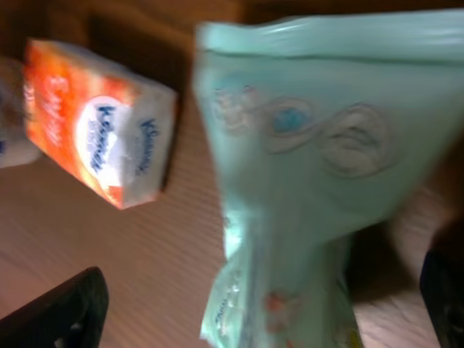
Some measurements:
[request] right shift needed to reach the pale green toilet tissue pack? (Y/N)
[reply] Y
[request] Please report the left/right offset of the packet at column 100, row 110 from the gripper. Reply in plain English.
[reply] The arm's lateral step to align the jaws with the packet at column 100, row 110 is 5.9 cm to the left.
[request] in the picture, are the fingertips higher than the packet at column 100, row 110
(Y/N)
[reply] N.
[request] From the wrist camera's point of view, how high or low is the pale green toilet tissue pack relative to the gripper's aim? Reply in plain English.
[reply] In the end effector frame, the vertical misalignment between the approach axis and the pale green toilet tissue pack is 5.4 cm up.
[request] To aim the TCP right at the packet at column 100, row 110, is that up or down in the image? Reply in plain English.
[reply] To be aimed dead at the packet at column 100, row 110, I should move in my camera view up.
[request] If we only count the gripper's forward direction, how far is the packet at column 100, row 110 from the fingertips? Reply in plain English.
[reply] In the gripper's forward direction, the gap from the tips to the packet at column 100, row 110 measures 4.6 cm.
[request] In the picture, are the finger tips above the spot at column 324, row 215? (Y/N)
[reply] N.
